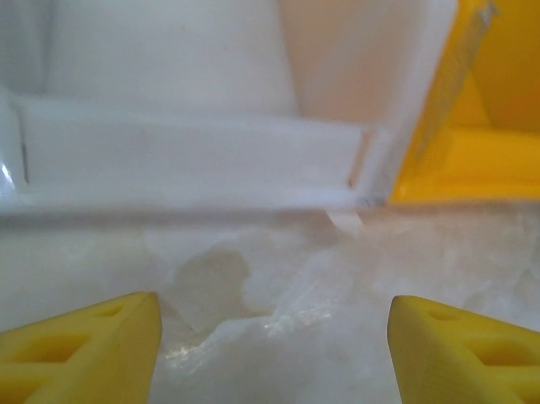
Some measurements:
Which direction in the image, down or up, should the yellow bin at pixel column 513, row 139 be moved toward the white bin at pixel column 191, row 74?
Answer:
up
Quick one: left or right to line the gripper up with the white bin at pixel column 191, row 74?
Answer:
left
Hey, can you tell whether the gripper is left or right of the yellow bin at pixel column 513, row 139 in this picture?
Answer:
left
